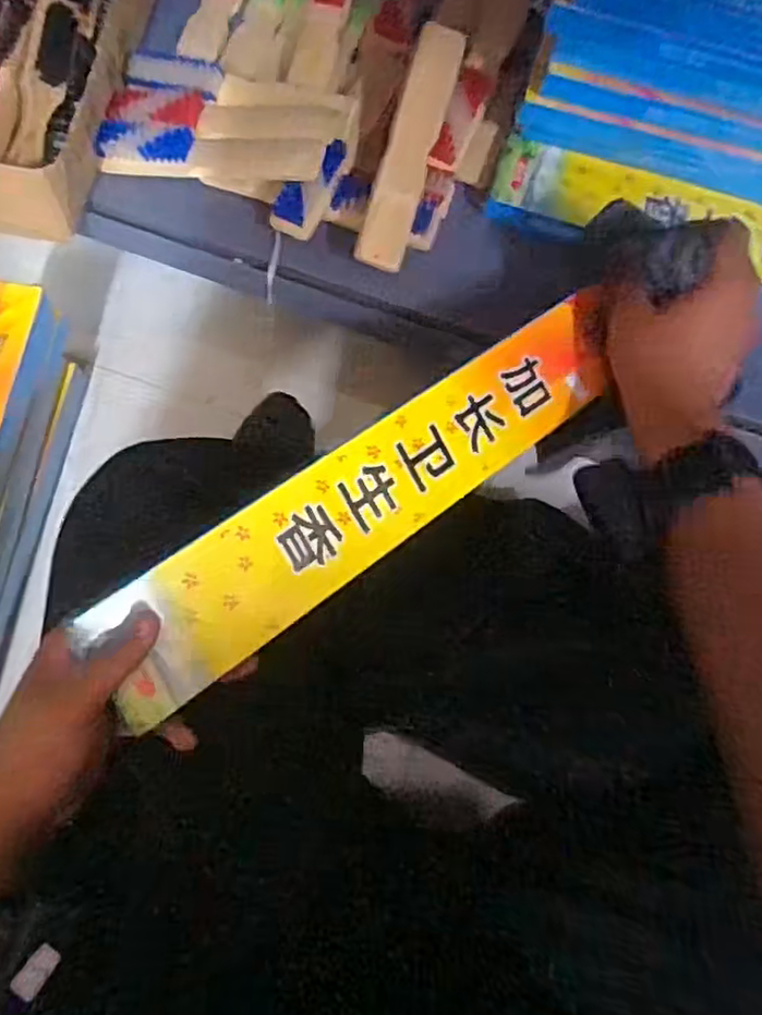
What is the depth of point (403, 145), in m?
0.572
